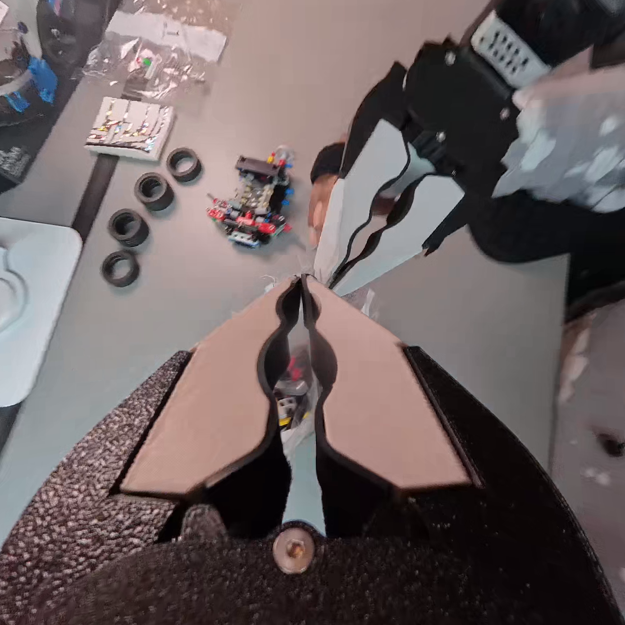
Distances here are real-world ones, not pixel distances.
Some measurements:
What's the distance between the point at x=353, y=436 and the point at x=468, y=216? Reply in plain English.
The actual distance between the point at x=353, y=436 and the point at x=468, y=216 is close to 7.0in.
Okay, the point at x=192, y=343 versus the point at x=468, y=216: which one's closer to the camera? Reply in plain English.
Depth-wise, of the point at x=192, y=343 and the point at x=468, y=216, the nearer is the point at x=468, y=216.
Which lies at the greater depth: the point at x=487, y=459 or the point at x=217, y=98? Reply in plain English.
Between the point at x=487, y=459 and the point at x=217, y=98, the object deeper in the scene is the point at x=217, y=98.
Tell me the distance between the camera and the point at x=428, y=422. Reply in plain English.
Seen from the camera, the point at x=428, y=422 lies at a depth of 3.0in.
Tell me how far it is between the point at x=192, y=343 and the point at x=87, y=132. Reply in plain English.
Straight-line distance, the point at x=192, y=343 to the point at x=87, y=132: 13.5in.
